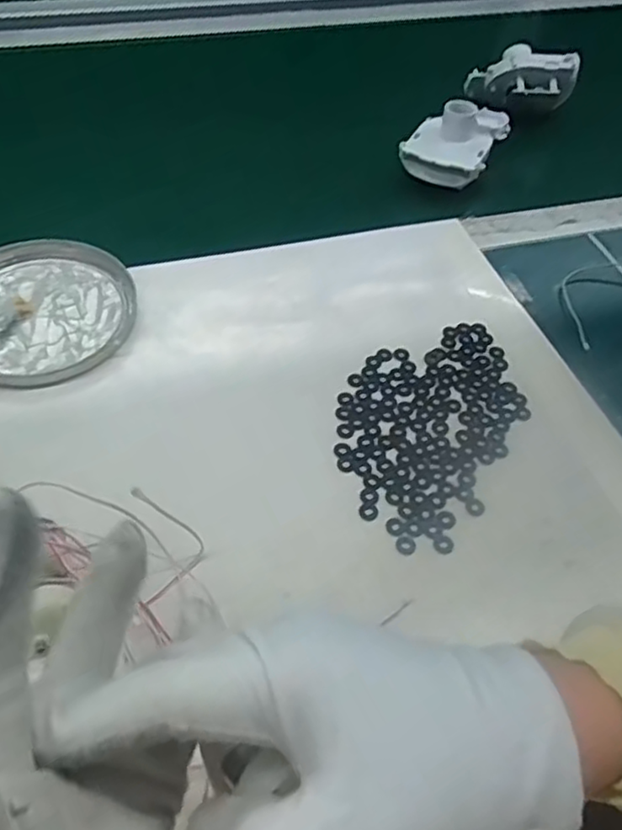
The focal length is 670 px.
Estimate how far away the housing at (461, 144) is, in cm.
58.4
